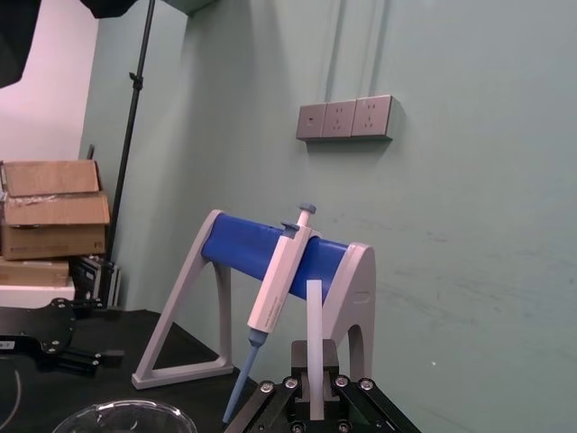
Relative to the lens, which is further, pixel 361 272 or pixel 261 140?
pixel 261 140

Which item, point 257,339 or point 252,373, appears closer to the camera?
point 257,339

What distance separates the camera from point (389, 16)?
2.676 feet

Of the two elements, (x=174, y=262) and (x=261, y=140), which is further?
(x=174, y=262)

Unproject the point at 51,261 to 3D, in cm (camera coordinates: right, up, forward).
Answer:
(-113.1, -18.3, 165.6)

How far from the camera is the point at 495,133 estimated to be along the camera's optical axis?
0.640m

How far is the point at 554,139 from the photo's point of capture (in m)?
0.581

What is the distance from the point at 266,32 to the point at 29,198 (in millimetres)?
1254

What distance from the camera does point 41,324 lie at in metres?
0.372

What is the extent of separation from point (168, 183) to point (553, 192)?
128.9 centimetres

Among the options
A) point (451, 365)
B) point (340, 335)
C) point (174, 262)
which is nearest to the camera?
point (340, 335)

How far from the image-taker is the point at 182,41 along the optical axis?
149.4cm

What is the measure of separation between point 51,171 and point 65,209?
18.2 centimetres

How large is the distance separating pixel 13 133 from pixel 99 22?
0.941m

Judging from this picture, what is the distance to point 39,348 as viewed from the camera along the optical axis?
0.350 metres

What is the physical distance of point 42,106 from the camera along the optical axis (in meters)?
2.214

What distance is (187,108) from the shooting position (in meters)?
1.407

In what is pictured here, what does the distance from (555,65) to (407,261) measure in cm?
42.2

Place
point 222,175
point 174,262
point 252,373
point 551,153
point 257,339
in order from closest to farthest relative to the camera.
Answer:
1. point 257,339
2. point 551,153
3. point 252,373
4. point 222,175
5. point 174,262

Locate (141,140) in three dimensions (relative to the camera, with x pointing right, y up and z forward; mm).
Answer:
(-717, 390, 1680)

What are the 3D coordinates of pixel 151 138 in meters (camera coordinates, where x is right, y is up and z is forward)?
(-0.633, 0.379, 1.598)

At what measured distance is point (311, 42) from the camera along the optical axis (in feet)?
3.205

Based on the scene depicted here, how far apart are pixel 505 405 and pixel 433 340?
147 millimetres
